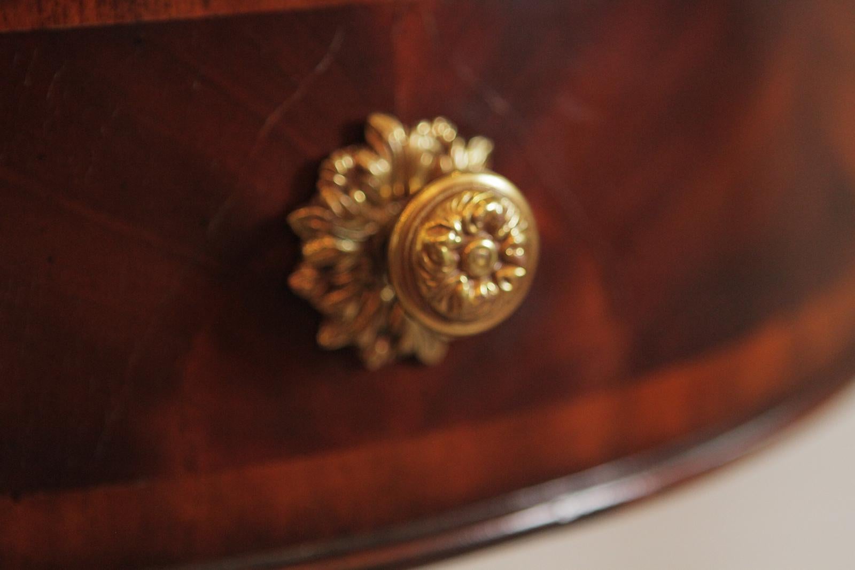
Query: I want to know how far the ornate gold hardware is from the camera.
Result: The ornate gold hardware sits about 0.24 m away.
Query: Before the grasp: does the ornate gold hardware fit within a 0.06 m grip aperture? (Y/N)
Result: Y
